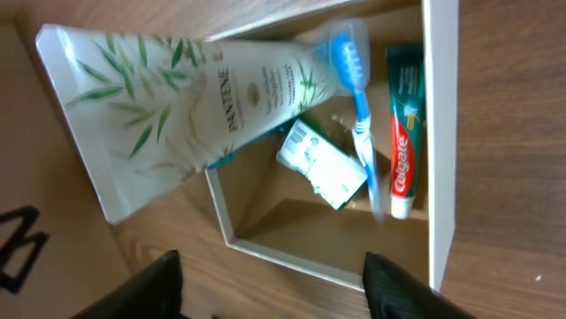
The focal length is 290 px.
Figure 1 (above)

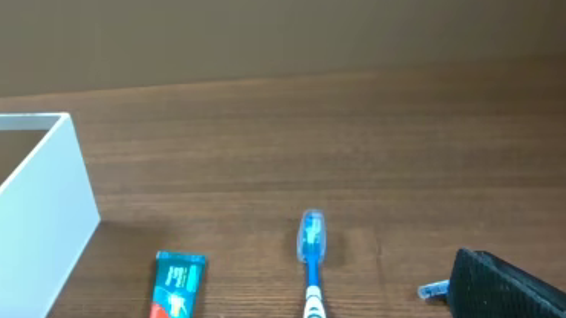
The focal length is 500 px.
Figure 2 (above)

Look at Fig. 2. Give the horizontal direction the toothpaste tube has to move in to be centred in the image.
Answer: right
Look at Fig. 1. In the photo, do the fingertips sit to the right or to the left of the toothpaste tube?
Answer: left
